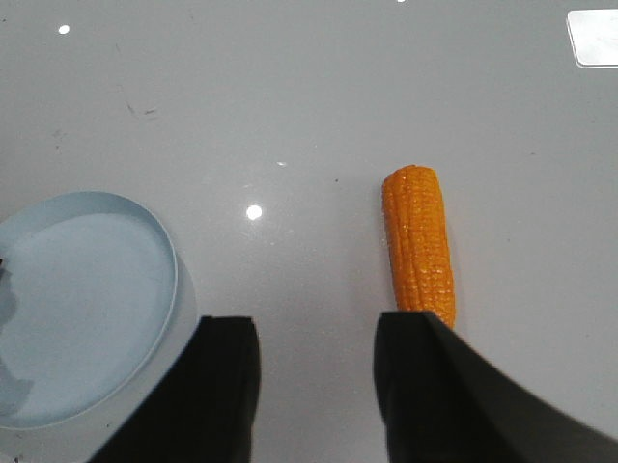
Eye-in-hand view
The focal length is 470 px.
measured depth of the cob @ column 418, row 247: 32.2 cm
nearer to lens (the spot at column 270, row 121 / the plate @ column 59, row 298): The plate @ column 59, row 298
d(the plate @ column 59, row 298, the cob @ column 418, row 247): 28.0 cm
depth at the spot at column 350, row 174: 40.6 cm
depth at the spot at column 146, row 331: 35.8 cm
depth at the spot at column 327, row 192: 39.9 cm
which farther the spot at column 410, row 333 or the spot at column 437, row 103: The spot at column 437, row 103
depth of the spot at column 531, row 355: 32.1 cm
